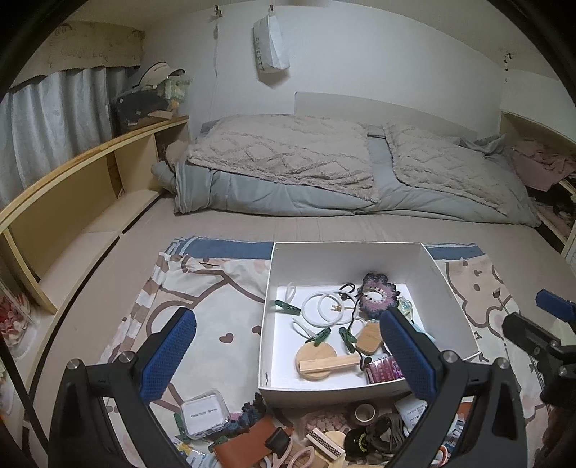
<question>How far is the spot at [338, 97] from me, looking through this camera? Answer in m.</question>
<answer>That's 0.884 meters.</answer>
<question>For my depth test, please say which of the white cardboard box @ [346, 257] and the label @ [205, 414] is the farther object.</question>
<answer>I'd go with the white cardboard box.</answer>
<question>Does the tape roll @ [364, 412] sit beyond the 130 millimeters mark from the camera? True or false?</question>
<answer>True</answer>
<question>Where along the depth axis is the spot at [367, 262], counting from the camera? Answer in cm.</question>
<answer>The depth is 43.0 centimeters.</answer>
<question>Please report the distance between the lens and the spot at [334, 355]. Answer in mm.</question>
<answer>It's about 325 millimeters away.</answer>
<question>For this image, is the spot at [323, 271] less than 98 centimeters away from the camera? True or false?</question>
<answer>True</answer>
